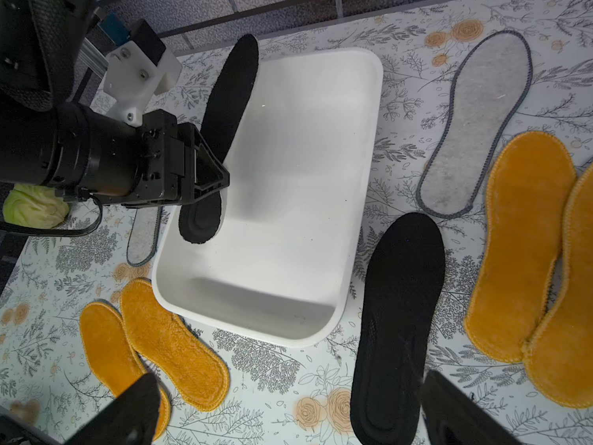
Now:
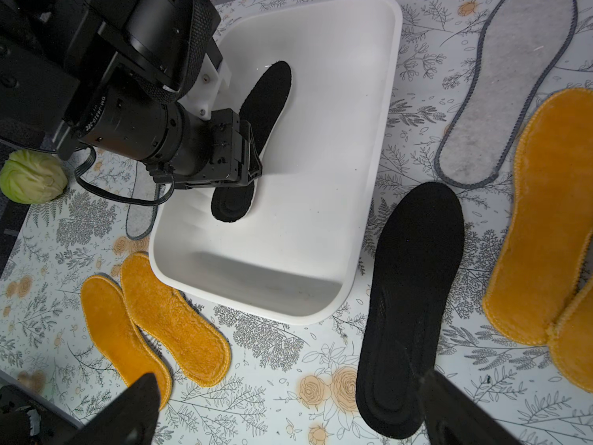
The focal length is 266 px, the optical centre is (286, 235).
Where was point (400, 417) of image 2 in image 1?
[392, 435]
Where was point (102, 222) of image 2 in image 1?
[103, 249]
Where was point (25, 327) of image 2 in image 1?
[20, 355]
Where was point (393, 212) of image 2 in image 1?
[381, 239]
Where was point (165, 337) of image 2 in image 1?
[165, 362]
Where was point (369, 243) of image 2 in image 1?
[360, 269]
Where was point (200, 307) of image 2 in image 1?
[199, 332]
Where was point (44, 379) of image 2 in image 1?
[38, 409]
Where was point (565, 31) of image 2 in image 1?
[523, 82]
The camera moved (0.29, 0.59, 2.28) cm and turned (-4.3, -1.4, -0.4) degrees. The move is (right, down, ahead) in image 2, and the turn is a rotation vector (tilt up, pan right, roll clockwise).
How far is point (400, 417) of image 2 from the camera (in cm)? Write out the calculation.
In image 1: (392, 435)
Lens distortion: small, but non-square pixels can throw off triangulation
Estimated depth ≈ 24.4 cm
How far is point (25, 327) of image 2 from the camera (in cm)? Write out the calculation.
In image 1: (20, 355)
Lens distortion: small, but non-square pixels can throw off triangulation
Estimated depth ≈ 47.1 cm
